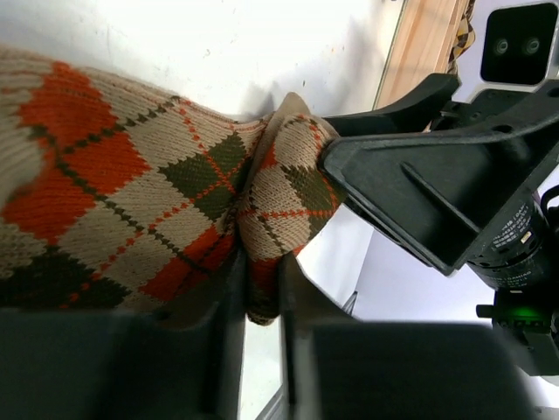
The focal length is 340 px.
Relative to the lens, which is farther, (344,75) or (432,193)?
(344,75)

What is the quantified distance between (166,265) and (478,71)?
32.18 inches

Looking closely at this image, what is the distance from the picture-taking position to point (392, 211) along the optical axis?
14.6 cm

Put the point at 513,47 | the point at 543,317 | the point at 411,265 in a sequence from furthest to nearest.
1. the point at 411,265
2. the point at 543,317
3. the point at 513,47

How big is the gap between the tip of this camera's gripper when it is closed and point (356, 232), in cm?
41.9

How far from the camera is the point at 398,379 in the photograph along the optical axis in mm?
29

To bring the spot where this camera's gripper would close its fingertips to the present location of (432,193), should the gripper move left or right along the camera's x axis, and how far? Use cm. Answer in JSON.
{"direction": "right", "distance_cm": 7.2}

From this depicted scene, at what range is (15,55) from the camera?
63 mm

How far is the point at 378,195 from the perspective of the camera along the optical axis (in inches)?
5.52

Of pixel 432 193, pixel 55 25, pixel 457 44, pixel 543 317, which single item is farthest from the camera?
pixel 457 44

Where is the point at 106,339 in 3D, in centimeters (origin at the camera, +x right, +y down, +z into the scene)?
(-1.9, 1.4, 3.8)

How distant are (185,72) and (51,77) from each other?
4.7 centimetres

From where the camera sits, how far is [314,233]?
13.2 centimetres

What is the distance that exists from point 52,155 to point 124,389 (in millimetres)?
53

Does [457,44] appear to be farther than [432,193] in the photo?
Yes

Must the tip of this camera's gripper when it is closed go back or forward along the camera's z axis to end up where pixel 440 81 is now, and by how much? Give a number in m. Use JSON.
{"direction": "forward", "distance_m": 0.051}

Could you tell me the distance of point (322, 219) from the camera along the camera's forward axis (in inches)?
5.26

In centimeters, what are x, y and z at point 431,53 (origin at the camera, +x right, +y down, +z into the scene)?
(15.7, -16.2, 34.7)

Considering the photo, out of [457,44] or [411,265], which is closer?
[457,44]

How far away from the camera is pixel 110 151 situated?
0.271 ft

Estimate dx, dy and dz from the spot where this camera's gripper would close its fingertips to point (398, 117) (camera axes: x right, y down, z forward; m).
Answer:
(0.073, -0.070, 0.041)

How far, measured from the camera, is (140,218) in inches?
3.75

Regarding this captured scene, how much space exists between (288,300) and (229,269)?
0.031m

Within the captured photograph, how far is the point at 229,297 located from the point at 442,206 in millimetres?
105

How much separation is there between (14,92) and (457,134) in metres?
0.144

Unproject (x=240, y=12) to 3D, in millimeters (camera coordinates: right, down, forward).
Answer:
(-14, -72, 123)

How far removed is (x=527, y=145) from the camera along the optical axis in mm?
147
